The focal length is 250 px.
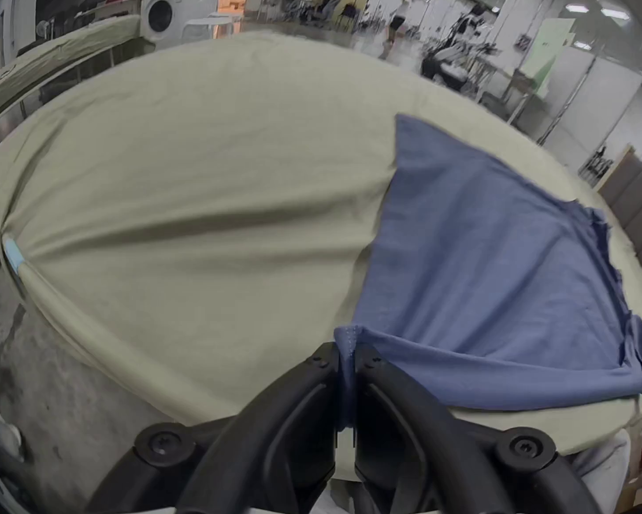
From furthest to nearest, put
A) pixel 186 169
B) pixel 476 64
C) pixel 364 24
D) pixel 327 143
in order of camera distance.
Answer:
1. pixel 364 24
2. pixel 476 64
3. pixel 327 143
4. pixel 186 169

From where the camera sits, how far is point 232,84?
337mm

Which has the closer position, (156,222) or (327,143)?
(156,222)

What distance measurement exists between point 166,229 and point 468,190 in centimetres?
32.7

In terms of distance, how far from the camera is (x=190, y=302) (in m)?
0.141

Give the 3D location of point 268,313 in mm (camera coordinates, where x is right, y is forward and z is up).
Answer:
(-32, 149, -34)

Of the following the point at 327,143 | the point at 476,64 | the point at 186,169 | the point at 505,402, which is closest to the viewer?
the point at 505,402

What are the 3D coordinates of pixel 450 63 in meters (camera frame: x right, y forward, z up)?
(1.976, 2.764, 3.029)

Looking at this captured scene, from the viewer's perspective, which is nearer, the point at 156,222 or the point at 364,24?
the point at 156,222

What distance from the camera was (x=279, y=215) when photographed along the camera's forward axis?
0.192 m

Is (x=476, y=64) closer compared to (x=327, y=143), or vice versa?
(x=327, y=143)

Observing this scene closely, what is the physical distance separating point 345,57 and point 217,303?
85.6cm

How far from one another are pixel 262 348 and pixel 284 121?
0.870ft

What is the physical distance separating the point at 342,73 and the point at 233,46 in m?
0.354

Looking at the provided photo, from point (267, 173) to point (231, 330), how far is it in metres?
0.141

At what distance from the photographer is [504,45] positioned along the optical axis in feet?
9.738

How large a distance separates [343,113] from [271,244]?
270 millimetres

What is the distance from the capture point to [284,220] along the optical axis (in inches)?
7.52

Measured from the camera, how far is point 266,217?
0.619ft

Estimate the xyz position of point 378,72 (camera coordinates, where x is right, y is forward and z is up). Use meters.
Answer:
(0.157, 0.592, 0.542)

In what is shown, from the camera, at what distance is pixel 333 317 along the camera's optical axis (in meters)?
0.155

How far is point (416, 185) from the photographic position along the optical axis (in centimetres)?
25.3

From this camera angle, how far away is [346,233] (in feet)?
0.645
